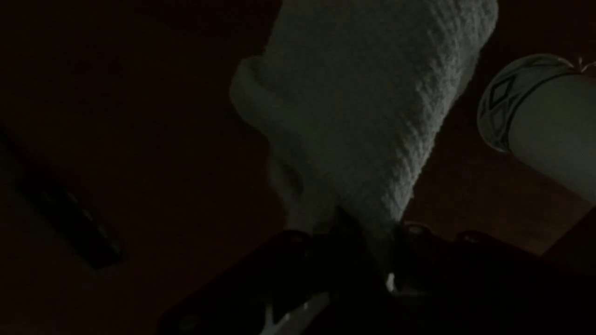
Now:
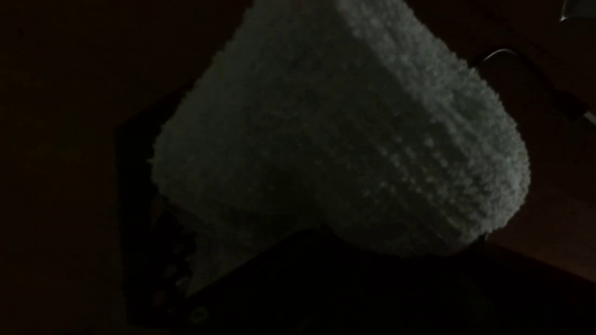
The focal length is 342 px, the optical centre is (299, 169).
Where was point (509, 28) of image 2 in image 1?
out of view
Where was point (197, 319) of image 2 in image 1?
on the gripper
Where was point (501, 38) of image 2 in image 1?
out of view
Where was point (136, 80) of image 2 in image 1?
out of view
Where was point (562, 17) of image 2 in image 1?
out of view
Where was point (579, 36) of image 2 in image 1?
out of view
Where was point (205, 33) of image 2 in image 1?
out of view
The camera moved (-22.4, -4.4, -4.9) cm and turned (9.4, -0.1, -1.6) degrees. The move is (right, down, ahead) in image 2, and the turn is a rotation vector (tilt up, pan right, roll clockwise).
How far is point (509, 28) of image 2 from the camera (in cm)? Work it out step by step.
Same point in image 1: out of view, so can't triangulate
Estimated depth ≈ 22.5 cm
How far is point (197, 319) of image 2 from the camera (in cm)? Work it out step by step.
Same point in image 1: it moves with the camera, so can't triangulate
Estimated depth ≈ 8.3 cm
